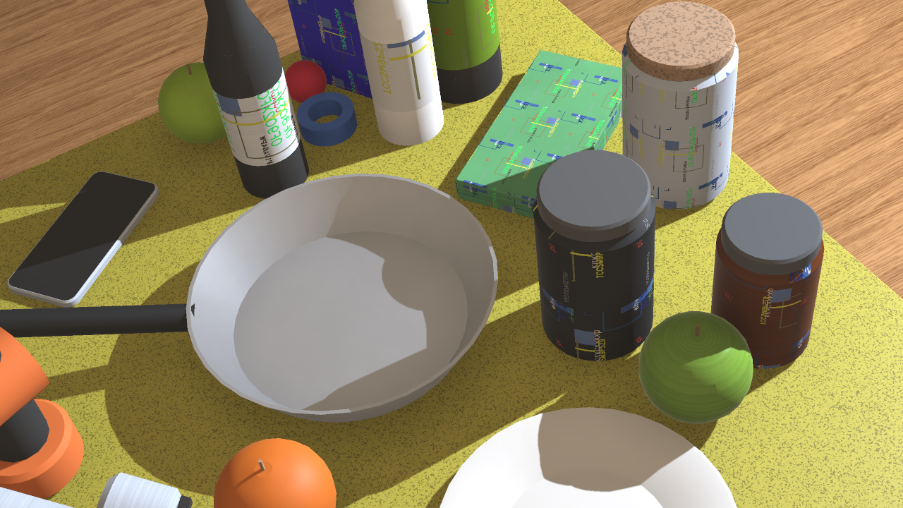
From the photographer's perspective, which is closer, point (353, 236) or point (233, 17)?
point (233, 17)

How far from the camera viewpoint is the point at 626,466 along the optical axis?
0.870m

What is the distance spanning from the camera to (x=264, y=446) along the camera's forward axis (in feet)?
2.737

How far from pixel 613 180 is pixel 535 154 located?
0.210 metres

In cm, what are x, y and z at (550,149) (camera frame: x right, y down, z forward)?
(8.4, -8.9, 106.6)

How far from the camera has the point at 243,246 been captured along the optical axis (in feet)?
3.346

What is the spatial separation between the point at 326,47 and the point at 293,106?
0.065 metres

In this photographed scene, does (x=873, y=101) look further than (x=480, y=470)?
Yes

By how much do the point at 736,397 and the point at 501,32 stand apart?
1.631 feet

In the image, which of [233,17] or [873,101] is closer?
[233,17]

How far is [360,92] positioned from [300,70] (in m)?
0.060

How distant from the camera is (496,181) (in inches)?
41.23

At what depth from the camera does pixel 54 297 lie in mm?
1032

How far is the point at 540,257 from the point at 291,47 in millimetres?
1413

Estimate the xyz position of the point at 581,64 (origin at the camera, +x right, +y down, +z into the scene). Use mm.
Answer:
(118, -171, 1136)

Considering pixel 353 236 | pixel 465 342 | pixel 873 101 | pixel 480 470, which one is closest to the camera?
pixel 480 470

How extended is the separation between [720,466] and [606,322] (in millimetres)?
127

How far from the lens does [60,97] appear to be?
7.167 feet

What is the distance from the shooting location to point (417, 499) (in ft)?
2.879

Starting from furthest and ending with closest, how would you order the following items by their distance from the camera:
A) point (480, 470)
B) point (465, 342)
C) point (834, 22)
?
1. point (834, 22)
2. point (465, 342)
3. point (480, 470)

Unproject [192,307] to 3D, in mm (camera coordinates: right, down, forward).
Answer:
(-198, 41, 961)

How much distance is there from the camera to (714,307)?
0.909 m

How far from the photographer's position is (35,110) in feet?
7.109
